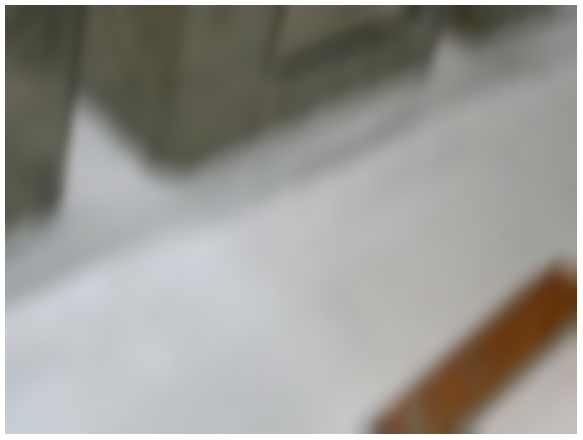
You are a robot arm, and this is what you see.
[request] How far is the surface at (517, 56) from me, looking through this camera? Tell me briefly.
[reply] Estimated at 40.4cm.
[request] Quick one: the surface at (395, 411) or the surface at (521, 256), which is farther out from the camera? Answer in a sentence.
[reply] The surface at (521, 256) sits farther back.
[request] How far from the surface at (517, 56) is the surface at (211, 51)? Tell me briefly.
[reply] Around 19.3cm, point to point.
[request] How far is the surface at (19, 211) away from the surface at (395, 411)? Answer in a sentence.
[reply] That's roughly 11.7cm.
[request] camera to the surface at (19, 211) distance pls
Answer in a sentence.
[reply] The surface at (19, 211) sits about 24.8cm away.
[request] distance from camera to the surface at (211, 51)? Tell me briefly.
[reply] Roughly 25.8cm from the viewpoint.
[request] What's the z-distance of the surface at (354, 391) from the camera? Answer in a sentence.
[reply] The depth is 24.1cm.
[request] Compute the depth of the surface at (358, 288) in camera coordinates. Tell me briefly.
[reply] Roughly 27.0cm from the viewpoint.
